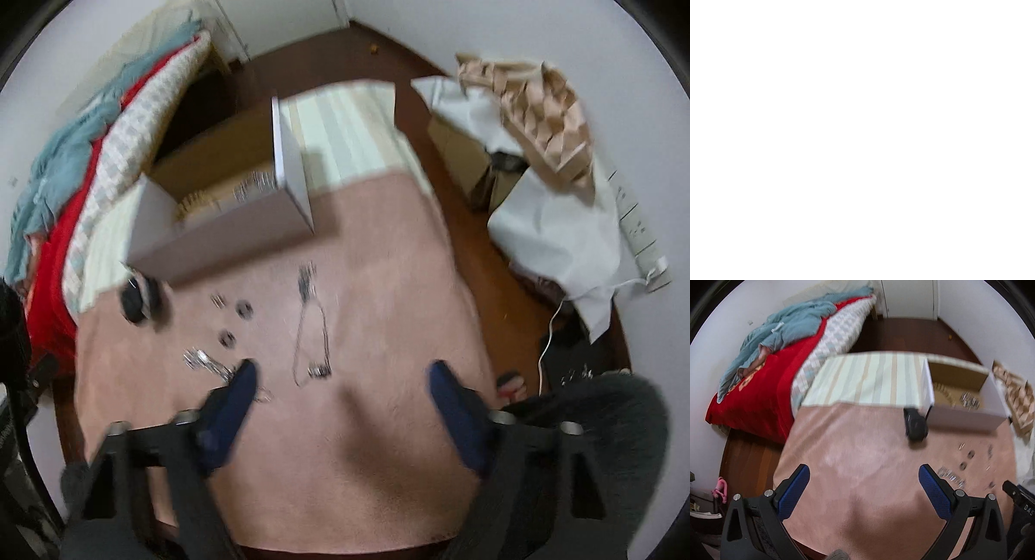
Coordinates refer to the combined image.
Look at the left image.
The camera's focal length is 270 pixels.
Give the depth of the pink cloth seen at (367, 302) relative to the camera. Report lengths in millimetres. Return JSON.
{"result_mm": 197}

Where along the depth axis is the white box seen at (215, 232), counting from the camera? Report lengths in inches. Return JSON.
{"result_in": 7.5}

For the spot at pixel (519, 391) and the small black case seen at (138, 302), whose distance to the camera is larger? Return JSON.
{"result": "spot at pixel (519, 391)"}

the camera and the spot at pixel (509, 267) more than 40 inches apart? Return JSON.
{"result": false}

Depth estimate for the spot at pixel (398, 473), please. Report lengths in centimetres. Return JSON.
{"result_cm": 15.5}

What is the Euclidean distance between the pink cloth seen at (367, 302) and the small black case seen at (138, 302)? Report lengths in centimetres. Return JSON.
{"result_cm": 21.7}

